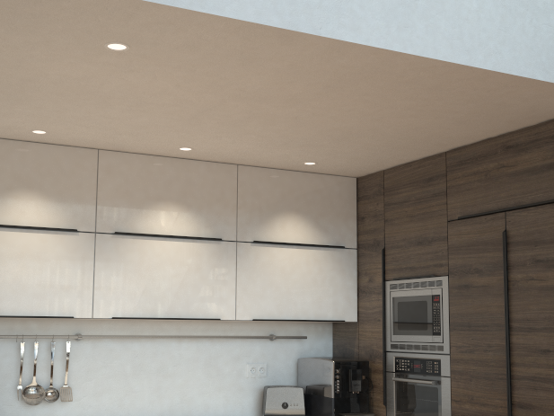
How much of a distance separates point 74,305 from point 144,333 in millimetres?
612

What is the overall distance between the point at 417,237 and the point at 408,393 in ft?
6.55

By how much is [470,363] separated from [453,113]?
1338mm

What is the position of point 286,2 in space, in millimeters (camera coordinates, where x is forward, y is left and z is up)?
(2703, -33, 693)

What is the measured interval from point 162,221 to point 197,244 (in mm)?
256

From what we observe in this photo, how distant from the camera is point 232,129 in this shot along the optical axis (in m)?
4.04

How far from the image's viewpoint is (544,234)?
3.77m

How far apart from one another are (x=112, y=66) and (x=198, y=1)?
2.16 feet

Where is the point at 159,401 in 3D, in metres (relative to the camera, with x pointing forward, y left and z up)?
(4.77, 0.71, -1.16)

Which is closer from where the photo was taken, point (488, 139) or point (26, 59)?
point (26, 59)

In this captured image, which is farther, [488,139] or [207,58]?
[488,139]

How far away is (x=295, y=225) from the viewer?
4997mm

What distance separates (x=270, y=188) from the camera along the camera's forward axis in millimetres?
4951

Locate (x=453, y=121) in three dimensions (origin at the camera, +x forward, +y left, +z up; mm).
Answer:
(3854, -853, 415)

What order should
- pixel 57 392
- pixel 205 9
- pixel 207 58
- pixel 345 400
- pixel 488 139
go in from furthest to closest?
pixel 345 400, pixel 57 392, pixel 488 139, pixel 207 58, pixel 205 9

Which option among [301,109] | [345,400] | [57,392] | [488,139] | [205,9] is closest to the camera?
[205,9]

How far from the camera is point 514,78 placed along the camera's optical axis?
3196 mm

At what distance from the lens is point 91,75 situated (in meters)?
3.19

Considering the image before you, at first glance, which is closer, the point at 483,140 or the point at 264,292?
the point at 483,140

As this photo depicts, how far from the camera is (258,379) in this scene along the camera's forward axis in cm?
509

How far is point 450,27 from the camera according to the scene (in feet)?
9.93

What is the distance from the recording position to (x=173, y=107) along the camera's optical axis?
11.9ft

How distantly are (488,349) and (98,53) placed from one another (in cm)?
242
